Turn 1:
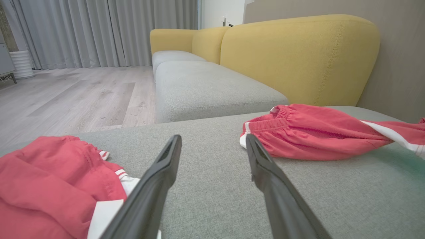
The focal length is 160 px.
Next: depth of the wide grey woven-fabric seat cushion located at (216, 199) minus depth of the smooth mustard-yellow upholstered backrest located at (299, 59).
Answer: -53.5 cm.
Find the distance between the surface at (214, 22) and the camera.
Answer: 238.1 cm.
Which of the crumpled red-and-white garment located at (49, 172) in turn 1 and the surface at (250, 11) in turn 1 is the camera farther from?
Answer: The surface at (250, 11) in turn 1.
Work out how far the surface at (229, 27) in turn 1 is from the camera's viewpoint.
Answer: 144.2 cm.
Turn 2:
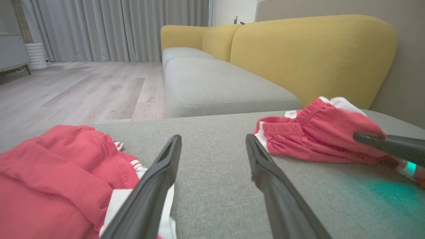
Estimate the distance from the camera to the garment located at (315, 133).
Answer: 24.3 cm.
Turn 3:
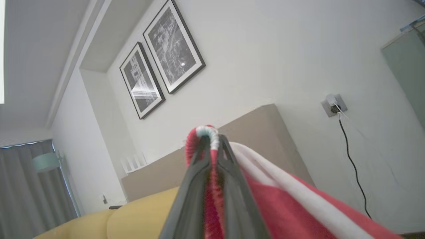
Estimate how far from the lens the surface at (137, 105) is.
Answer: 161.4 cm.
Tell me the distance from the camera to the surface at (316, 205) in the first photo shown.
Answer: 18.9 cm.
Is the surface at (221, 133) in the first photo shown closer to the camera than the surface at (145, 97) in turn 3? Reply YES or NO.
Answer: YES.
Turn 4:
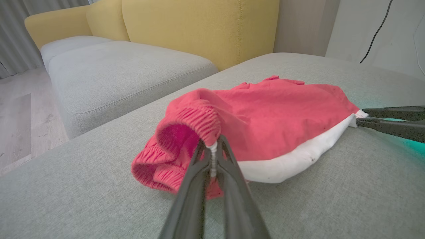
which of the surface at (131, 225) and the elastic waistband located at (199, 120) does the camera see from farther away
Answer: The surface at (131, 225).
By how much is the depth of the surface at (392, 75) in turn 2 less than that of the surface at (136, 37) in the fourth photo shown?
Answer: 54.4 cm.
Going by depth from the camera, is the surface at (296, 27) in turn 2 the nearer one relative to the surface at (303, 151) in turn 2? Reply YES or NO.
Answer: NO.
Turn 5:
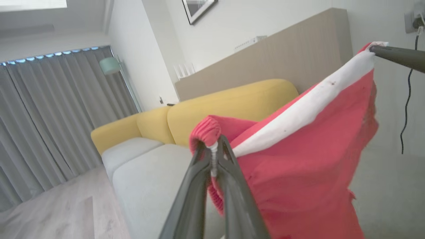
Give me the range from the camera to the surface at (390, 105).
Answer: 77.7 cm.
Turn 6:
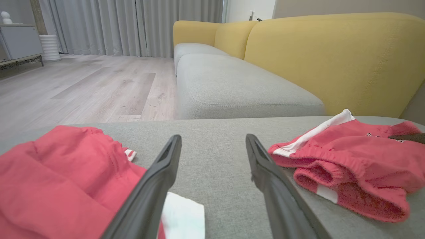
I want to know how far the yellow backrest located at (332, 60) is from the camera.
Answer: 67.0 cm.
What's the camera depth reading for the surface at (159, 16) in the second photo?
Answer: 292.7 cm.
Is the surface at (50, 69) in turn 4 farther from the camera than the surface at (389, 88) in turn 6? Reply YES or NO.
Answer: YES.
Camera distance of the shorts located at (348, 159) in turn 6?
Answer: 15.6 cm.
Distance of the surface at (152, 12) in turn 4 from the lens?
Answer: 93.5 cm.
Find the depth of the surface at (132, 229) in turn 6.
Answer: 5.3 cm.
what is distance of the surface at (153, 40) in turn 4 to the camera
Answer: 104.4 cm.
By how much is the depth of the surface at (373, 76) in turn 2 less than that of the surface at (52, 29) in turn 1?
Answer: 185.9 cm.
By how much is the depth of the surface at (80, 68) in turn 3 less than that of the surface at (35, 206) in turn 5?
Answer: 27.2 cm.
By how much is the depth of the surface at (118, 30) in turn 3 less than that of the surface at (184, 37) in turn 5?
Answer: 25.0 cm.
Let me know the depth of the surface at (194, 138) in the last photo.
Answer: 26.6 cm.
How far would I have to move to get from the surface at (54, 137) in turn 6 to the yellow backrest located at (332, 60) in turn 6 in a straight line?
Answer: 89.4 cm.
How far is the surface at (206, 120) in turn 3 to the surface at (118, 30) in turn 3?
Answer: 126.3 cm.
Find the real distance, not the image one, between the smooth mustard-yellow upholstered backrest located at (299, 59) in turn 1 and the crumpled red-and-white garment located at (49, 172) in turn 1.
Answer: 87.2 cm.
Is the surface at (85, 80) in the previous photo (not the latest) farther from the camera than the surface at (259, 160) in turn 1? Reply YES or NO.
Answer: YES.
